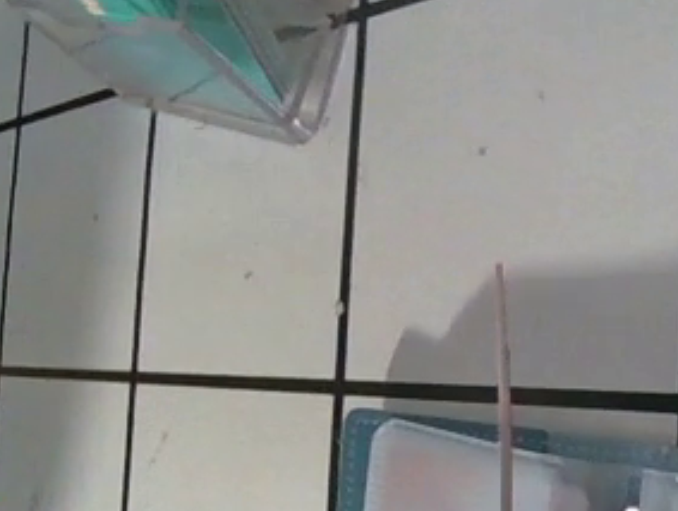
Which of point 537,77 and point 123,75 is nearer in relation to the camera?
point 537,77

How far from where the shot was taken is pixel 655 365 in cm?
18.1

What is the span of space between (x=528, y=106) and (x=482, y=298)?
4.5 cm

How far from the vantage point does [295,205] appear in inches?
10.69

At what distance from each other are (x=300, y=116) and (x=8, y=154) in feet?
0.62

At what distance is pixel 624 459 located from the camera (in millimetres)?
181

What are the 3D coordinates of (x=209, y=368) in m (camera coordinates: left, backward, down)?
(0.038, -0.291, 0.034)

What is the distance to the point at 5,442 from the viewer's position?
15.06 inches

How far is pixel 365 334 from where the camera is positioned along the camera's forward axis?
244mm

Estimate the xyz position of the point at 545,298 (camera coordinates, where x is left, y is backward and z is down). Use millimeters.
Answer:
(-45, -203, 9)

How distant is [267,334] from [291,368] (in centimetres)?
1.5

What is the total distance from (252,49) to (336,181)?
3.9 centimetres

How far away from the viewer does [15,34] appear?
1.387 ft

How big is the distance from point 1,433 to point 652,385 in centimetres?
28.6

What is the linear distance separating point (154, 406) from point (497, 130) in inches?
5.97

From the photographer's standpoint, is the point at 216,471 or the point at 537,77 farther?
the point at 216,471

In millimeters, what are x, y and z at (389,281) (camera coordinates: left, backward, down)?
(-13, -240, 7)

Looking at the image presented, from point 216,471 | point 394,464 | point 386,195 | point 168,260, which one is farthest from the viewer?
point 168,260

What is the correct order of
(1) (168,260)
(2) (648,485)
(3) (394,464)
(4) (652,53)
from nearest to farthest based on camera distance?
(2) (648,485) → (4) (652,53) → (3) (394,464) → (1) (168,260)

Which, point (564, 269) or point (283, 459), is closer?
point (564, 269)

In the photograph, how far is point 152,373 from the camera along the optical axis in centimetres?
31.5

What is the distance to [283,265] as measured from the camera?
27.2 centimetres

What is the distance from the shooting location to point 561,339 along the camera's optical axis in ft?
0.65
